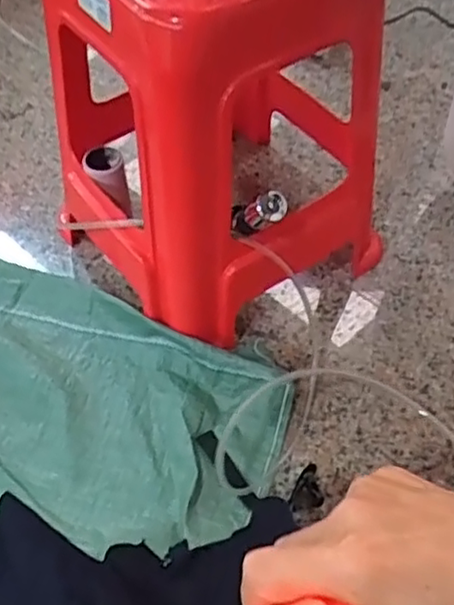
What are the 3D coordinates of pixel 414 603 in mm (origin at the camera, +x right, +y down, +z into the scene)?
(75, 120, 264)

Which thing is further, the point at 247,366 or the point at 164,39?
the point at 247,366

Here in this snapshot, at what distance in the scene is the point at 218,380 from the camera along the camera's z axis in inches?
36.99

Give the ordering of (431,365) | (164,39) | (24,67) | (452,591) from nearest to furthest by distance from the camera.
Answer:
(452,591), (164,39), (431,365), (24,67)

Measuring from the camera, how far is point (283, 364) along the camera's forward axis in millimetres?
985

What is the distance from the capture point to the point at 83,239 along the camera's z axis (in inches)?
43.44

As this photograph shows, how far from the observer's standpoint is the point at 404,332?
1.021m

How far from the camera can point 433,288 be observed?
1.069 metres

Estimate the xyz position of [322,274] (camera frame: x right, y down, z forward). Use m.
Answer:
(0.153, -0.044, 1.083)

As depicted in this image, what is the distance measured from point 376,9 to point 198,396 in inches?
20.89

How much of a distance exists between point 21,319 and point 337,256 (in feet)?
1.663

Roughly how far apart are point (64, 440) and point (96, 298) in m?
0.226

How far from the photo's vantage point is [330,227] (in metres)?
0.966

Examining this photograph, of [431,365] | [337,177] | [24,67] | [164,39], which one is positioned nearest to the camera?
[164,39]

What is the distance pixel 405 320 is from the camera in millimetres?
1035

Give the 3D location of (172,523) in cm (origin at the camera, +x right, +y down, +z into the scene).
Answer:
(-6.9, 27.9, 83.0)

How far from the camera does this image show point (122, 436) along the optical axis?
36.18 inches

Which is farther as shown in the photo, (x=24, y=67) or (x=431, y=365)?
(x=24, y=67)

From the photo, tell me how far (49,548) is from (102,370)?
0.575 m

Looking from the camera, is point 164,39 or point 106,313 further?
point 106,313

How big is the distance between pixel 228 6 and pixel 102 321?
1.553 feet

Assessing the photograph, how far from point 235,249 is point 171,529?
363 mm

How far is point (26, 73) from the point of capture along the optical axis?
54.77 inches
